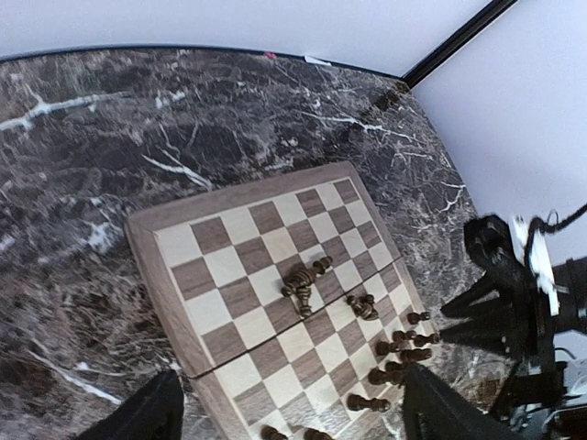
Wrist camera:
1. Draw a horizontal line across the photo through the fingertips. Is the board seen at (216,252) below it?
No.
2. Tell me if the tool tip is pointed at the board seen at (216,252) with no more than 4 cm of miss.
No.
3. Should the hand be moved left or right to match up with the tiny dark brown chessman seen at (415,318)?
Right.
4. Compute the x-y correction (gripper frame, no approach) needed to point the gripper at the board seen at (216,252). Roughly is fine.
Left: 6 cm, down: 5 cm.
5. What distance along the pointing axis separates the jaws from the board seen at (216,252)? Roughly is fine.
Around 17 cm.
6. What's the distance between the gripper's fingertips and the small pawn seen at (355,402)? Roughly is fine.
Around 22 cm.
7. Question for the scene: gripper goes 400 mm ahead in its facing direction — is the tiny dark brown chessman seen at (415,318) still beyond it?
No.
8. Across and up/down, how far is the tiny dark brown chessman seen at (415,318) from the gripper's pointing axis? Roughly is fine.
Right: 15 cm, down: 16 cm.
